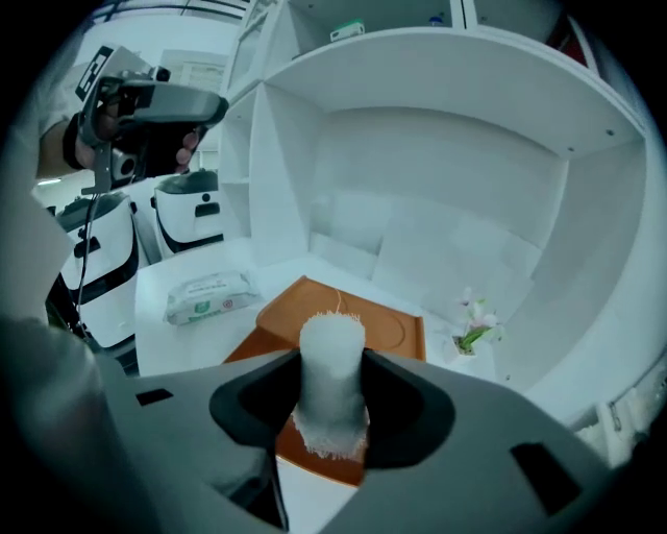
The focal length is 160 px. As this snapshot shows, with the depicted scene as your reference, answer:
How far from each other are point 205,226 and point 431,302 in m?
1.17

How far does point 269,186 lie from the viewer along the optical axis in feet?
1.25

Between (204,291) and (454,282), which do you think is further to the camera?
(454,282)

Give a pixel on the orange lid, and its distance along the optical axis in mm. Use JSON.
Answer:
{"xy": [367, 322], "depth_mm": 249}

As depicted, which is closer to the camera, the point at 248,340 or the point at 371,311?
the point at 248,340

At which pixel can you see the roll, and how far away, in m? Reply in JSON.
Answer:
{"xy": [331, 343], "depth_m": 0.100}

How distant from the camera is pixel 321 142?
44.2 centimetres

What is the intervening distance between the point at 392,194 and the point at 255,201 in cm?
39.1

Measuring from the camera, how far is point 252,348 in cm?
19.4

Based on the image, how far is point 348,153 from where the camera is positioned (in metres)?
0.46

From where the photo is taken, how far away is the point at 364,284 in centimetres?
48.7

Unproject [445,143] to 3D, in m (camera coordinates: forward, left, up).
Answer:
(0.290, -0.285, 0.320)

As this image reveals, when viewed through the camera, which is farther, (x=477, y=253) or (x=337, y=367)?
(x=477, y=253)

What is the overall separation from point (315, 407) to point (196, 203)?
3.510 ft

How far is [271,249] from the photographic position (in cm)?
47.1

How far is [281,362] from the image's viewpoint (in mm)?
83

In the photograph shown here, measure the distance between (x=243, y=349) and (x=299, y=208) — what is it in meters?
0.44

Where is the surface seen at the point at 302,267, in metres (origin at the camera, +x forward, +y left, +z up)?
(0.512, 0.105, 0.001)

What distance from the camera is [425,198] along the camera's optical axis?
0.38 m
